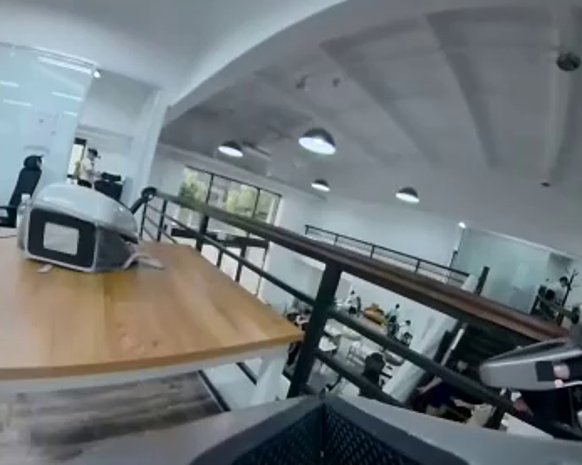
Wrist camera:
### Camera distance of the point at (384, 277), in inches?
29.2in

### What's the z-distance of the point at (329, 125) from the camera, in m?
5.582m

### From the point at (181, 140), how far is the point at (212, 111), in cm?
97.7cm

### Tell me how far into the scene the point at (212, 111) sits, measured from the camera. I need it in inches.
232.7in

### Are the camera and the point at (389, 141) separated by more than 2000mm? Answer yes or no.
yes

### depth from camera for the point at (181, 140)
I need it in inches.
231.5in

